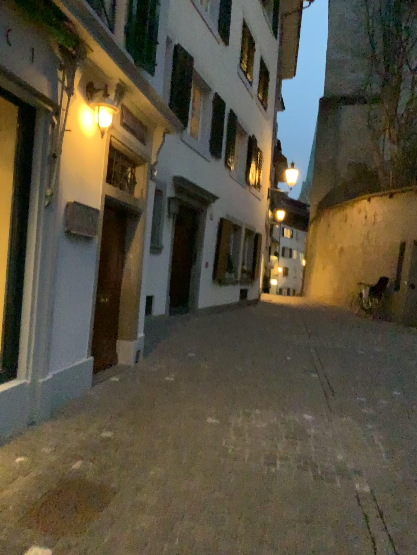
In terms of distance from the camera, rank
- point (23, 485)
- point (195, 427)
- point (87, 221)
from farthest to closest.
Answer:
point (87, 221), point (195, 427), point (23, 485)

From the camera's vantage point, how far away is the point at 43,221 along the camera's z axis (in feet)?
11.6

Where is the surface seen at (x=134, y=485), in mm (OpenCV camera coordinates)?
(-424, 1245, 2693)

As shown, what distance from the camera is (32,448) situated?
9.98 feet

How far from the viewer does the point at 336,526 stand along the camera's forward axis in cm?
248

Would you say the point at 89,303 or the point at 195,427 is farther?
the point at 89,303

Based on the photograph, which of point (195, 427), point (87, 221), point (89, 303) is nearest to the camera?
point (195, 427)

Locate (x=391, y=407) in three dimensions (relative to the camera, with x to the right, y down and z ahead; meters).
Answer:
(1.82, 1.36, 4.62)

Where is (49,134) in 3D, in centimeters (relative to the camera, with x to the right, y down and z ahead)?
(-119, -103, 350)

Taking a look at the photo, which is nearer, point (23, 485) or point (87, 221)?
point (23, 485)

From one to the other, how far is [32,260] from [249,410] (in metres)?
2.32

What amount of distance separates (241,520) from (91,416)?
66.3 inches

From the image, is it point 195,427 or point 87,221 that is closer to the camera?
point 195,427

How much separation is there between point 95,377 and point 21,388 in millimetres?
1388

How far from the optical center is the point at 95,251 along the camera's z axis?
4410 millimetres

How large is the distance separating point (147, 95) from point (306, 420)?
355 cm

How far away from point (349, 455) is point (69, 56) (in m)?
3.66

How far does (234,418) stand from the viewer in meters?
4.00

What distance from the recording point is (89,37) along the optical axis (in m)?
3.48

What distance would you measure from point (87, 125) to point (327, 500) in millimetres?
3378

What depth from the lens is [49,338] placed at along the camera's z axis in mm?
3709

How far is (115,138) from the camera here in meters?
4.48

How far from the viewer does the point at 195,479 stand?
2836 mm
